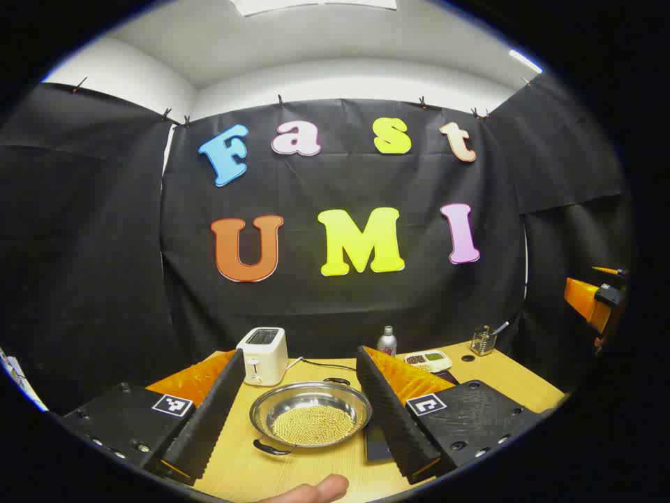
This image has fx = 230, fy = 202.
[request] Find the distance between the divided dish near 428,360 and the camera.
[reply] 59.8 centimeters
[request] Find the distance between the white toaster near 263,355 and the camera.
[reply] 50.7 centimeters
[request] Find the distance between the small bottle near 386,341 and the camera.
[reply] 58.2 centimeters
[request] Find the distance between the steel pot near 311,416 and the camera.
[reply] 38.1 centimeters
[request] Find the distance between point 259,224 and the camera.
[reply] 87.0 centimeters
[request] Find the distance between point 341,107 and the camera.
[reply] 96.4 centimeters
